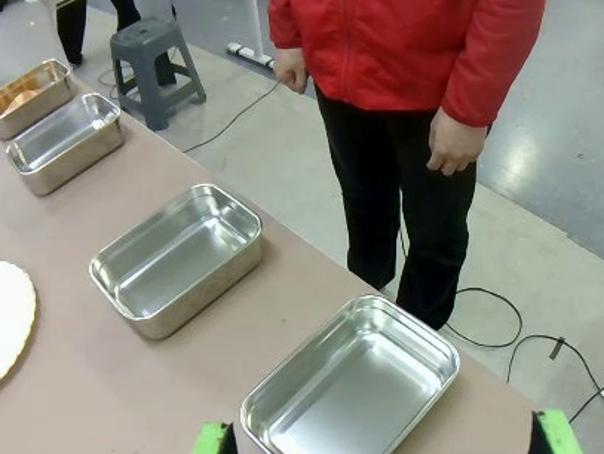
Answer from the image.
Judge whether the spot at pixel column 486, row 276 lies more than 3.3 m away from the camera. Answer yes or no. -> no
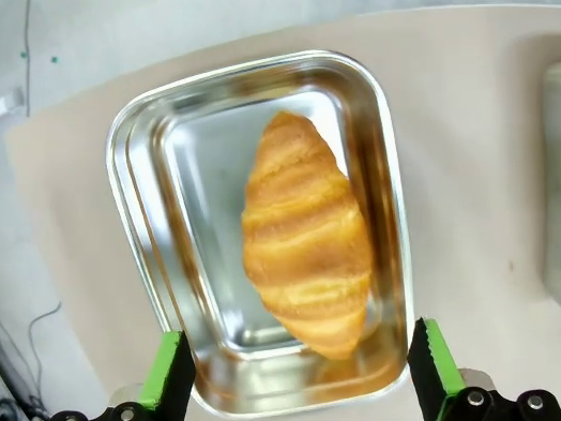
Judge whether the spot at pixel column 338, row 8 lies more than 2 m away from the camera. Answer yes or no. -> no
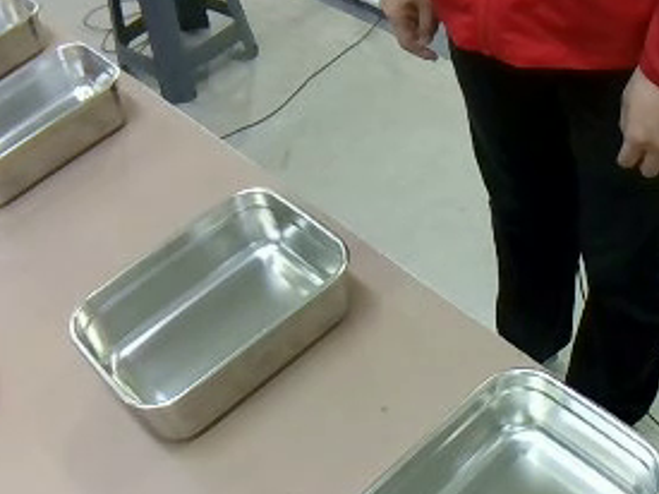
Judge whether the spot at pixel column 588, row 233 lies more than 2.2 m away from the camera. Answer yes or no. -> no
